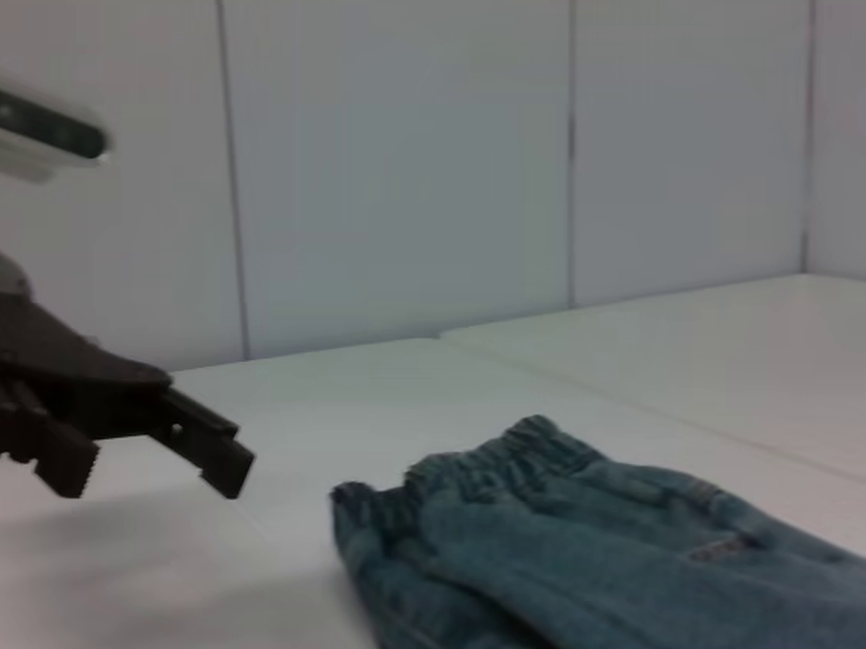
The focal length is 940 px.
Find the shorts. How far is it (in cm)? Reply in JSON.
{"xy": [604, 558], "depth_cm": 43.4}
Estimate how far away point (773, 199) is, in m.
1.177
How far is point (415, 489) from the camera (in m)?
0.492
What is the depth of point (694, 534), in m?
0.452
